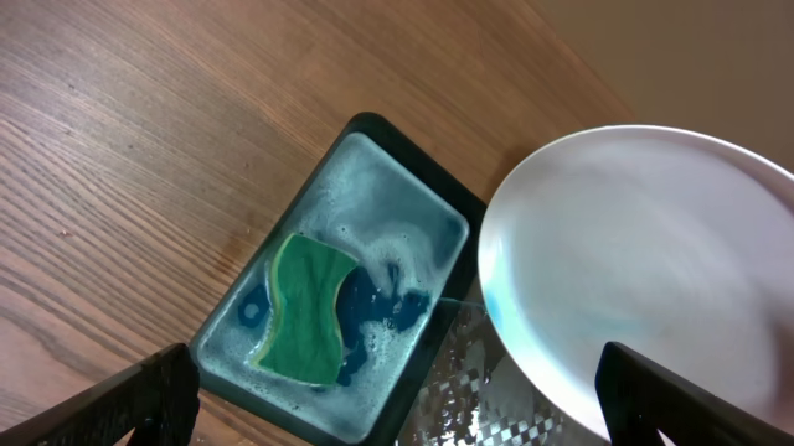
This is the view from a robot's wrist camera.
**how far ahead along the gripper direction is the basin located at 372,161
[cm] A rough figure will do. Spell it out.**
thirty-two centimetres

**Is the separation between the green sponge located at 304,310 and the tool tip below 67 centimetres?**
yep

